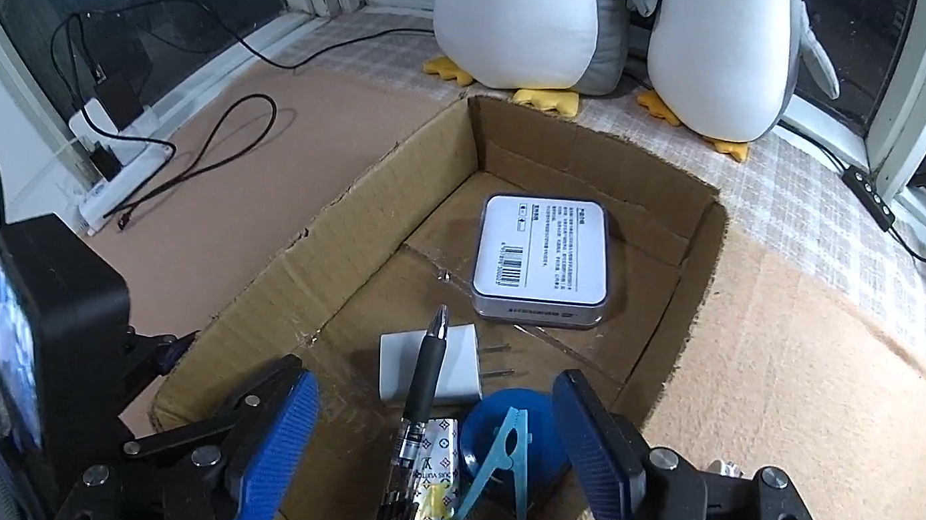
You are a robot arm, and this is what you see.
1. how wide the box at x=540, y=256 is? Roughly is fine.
7 cm
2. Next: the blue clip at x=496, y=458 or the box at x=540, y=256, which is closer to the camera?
The blue clip
